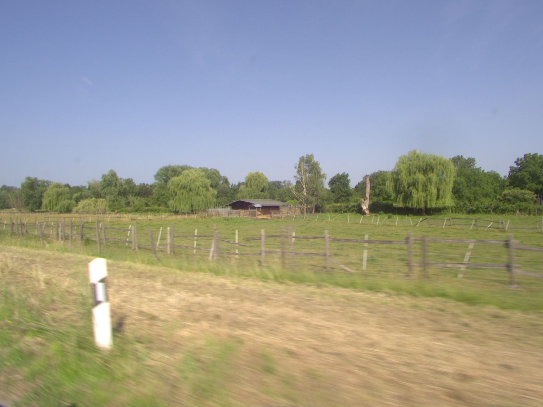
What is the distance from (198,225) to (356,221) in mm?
25822

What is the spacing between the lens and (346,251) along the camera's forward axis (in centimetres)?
1889

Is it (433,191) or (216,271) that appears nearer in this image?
(216,271)

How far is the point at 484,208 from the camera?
2485 inches

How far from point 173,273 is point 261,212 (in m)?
68.7

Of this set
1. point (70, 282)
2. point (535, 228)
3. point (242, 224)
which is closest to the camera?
point (70, 282)

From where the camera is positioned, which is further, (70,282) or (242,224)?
(242,224)

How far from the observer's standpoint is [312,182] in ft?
259

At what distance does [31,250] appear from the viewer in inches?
569

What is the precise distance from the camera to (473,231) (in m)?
36.0

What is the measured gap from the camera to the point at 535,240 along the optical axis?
27.0 metres

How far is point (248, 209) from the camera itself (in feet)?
262

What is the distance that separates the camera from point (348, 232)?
126ft

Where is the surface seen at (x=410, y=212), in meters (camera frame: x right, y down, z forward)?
(30.02, 1.91, 71.02)

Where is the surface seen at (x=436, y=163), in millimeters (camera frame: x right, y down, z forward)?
(30980, -7219, 61631)

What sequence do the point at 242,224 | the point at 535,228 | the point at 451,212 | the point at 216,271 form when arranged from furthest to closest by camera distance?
the point at 451,212 > the point at 242,224 > the point at 535,228 > the point at 216,271

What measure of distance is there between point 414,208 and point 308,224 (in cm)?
3132

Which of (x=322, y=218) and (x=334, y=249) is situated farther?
(x=322, y=218)

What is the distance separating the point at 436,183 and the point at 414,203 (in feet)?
17.3

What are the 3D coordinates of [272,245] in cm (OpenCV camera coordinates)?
(6, 279, 2308)

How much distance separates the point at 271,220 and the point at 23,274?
5424cm

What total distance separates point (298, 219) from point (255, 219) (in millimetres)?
8747

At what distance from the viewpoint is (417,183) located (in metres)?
61.8
